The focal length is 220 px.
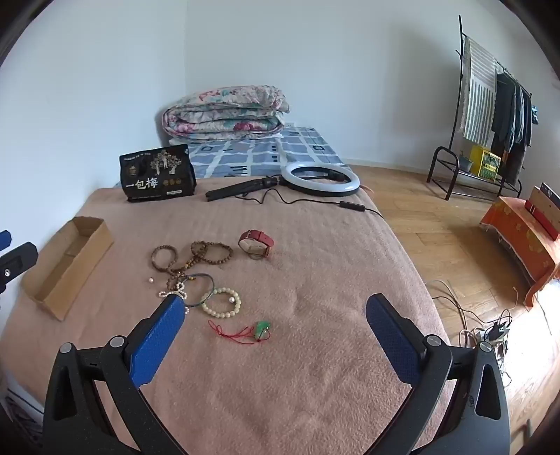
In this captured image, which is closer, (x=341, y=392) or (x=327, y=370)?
(x=341, y=392)

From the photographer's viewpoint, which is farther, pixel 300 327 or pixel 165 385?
pixel 300 327

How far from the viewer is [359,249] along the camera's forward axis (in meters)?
0.408

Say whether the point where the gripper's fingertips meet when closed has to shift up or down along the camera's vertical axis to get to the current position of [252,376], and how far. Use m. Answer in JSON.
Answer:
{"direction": "down", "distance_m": 0.144}

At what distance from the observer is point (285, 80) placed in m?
1.322

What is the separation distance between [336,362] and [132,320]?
0.314 metres

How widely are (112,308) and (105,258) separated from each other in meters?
0.156

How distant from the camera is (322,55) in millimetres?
1185

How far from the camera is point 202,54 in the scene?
114.9 centimetres

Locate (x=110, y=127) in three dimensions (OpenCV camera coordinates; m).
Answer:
(-0.718, -0.455, 0.646)

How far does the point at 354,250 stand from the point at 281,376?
10.83 inches

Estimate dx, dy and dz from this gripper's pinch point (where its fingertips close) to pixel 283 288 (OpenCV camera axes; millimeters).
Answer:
(12, 54, 210)

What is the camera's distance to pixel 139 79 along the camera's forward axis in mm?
746

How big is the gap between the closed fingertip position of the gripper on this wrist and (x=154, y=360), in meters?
0.082

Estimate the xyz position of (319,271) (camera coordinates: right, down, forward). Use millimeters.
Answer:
(78, 68, 367)

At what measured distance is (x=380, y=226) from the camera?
483mm

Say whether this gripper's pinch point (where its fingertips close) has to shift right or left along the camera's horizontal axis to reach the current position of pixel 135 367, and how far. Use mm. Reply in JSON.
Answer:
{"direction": "left", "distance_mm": 52}

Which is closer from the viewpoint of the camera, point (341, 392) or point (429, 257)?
point (341, 392)

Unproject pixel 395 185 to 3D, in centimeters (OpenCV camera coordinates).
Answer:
(92.5, -36.1, 144.6)

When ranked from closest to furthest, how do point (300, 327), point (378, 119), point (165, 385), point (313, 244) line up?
point (165, 385)
point (300, 327)
point (313, 244)
point (378, 119)

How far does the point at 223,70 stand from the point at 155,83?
22.67 inches

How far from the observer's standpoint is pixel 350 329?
0.903 feet

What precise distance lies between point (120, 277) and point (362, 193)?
0.671m

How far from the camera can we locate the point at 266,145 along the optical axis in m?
1.047

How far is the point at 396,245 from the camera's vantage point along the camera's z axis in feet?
1.413

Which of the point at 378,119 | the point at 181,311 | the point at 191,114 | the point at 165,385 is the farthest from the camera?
the point at 378,119

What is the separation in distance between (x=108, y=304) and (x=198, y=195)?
395 mm
